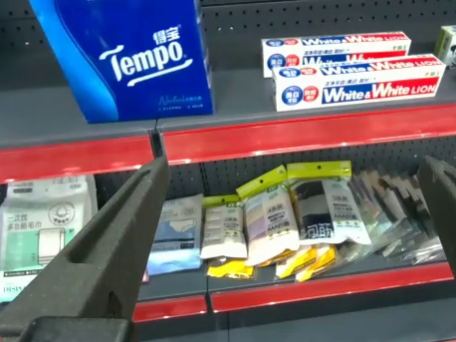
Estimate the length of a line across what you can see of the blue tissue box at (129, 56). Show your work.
Physical size: about 15.9 cm
Edges: (59, 61), (204, 51)
Apparent size = sqrt((204 - 59)^2 + (61 - 51)^2) = 145 px
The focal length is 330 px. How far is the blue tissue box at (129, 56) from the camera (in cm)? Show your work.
Distance = focal length * physical size / apparent size = 330 * 15.9 / 145 = 36.2 cm
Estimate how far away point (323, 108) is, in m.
0.401
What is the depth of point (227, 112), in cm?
40.6
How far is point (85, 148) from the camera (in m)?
0.388
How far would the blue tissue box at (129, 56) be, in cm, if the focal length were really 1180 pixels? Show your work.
Distance = focal length * physical size / apparent size = 1180 * 15.9 / 145 = 129.4 cm
